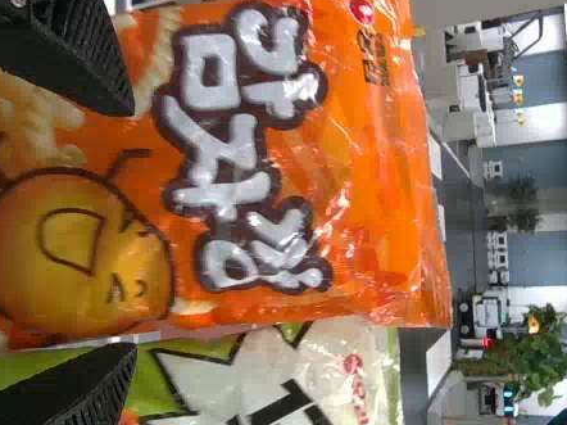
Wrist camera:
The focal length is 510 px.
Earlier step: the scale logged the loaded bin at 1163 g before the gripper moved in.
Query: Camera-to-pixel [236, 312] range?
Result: 21.8 centimetres
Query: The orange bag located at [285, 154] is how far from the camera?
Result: 20.3 centimetres
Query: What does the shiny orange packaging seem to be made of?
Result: Thin glossy plastic film
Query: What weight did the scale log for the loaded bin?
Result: 1163 g
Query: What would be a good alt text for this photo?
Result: A robot gripper's dark jaws near an orange Korean snack bag beside a green and white one, with a room in the background.
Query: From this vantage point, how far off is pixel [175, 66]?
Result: 20.5 centimetres
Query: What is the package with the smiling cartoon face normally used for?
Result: Holding snacks
